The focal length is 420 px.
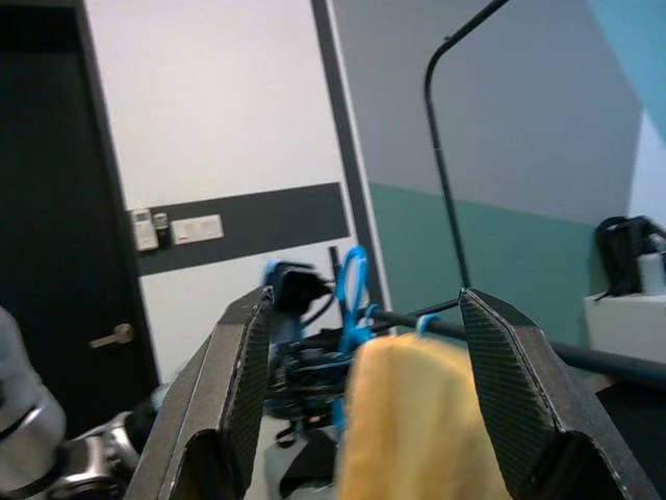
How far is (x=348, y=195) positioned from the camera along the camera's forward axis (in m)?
1.400

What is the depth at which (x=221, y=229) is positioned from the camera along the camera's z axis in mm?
1281

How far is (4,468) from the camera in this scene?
13.00 inches

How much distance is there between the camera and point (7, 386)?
316 mm

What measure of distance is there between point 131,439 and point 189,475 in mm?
383

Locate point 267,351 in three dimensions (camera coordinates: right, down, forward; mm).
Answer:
(-15, 25, 97)

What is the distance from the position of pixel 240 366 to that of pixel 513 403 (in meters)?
0.052

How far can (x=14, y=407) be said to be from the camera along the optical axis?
32.1cm

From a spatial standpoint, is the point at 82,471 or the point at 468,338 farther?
the point at 82,471

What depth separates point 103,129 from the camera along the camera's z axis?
1186mm

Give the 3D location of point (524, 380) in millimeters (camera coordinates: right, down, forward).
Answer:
(35, 25, 76)

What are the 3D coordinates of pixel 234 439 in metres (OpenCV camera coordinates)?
(-0.016, 0.033, 0.070)

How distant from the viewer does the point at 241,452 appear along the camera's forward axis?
7.5cm

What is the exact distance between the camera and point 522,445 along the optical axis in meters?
0.075

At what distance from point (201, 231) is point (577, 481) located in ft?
4.179

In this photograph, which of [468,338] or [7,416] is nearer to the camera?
[468,338]

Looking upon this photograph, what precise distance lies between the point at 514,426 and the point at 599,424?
15mm

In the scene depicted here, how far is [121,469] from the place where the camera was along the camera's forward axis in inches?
14.70

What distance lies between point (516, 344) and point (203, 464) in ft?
0.197
